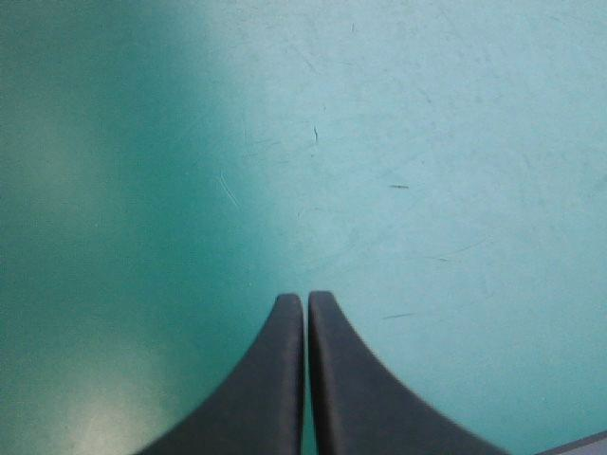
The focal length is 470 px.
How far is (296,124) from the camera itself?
9.73 inches

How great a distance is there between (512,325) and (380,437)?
175 mm

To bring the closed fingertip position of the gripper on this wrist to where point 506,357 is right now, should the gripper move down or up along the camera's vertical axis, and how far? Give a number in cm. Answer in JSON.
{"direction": "down", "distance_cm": 3.6}

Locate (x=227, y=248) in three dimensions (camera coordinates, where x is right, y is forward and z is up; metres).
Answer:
(-0.035, 0.228, -0.022)

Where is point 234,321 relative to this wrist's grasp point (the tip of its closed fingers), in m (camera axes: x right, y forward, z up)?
(-0.032, 0.097, -0.023)

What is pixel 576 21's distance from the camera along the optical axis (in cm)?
26.0

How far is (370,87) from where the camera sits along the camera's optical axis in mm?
252

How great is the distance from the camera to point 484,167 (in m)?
0.236

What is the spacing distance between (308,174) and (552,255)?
121 mm

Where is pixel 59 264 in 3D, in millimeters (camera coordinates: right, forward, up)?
(-116, 229, -29)

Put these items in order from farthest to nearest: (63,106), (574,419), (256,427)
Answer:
(63,106) → (574,419) → (256,427)

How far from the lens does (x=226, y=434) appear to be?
0.062 metres

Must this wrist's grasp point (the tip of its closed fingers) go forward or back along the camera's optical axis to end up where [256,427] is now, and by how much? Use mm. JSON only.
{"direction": "back", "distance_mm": 56}

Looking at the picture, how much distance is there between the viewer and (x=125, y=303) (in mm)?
222

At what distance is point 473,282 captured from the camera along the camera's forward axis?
218 mm

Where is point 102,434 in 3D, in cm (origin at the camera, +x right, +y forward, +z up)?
(-8.5, 20.6, -10.0)

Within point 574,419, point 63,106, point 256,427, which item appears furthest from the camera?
point 63,106

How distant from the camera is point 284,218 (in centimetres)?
23.1

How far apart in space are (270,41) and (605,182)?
0.187 metres

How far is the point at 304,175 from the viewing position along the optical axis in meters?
0.238

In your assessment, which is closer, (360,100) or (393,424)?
(393,424)

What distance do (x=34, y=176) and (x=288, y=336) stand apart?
20.6 centimetres

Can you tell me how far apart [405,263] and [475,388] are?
0.061 m

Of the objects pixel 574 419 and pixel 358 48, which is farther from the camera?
pixel 358 48

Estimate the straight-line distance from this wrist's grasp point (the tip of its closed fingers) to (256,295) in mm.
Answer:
103

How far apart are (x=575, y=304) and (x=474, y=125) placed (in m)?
0.097
